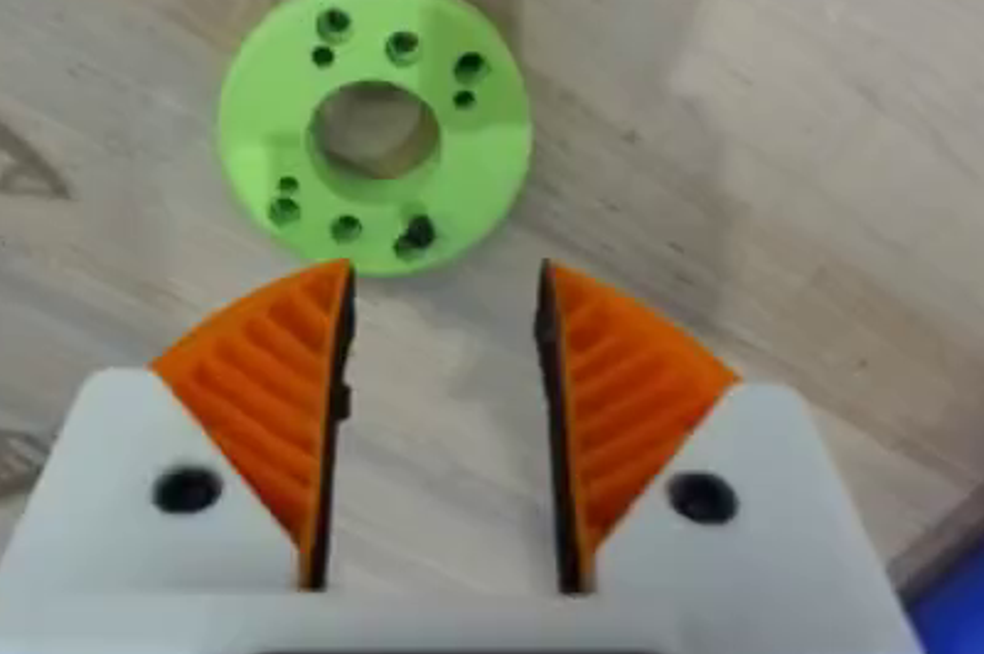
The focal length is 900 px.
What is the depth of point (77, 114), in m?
0.27
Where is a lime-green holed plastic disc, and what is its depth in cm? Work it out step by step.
Position in the image: (377, 25)
Endpoints: (220, 124), (530, 124)
Span in the image = 530 - 220 = 310 px
Real span ~ 8.7 cm
Distance from the camera = focal length * real span / span in the image = 900 * 8.7 / 310 = 25.3 cm
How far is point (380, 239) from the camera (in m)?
0.27
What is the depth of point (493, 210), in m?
0.27
